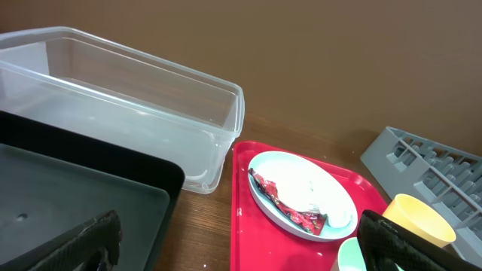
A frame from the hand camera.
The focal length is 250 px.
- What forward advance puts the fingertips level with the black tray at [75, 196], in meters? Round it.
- 0.14m ahead.
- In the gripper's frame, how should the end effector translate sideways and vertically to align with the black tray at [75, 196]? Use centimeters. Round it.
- Go 18cm to the left and 10cm down.
